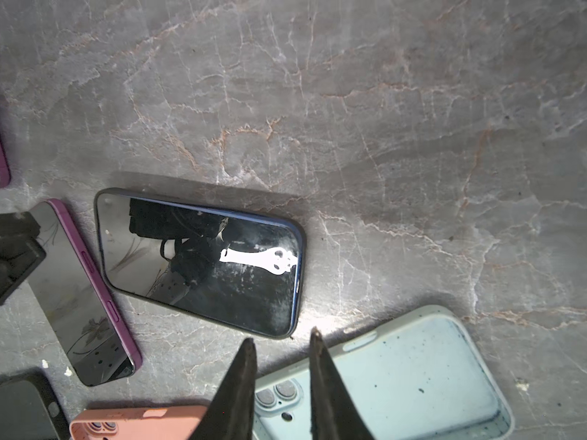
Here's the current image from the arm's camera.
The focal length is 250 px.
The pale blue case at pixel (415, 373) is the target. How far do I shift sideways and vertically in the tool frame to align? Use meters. Move 0.080 m to the right and 0.058 m down.
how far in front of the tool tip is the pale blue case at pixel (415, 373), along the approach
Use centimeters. Close to 2.8 cm.
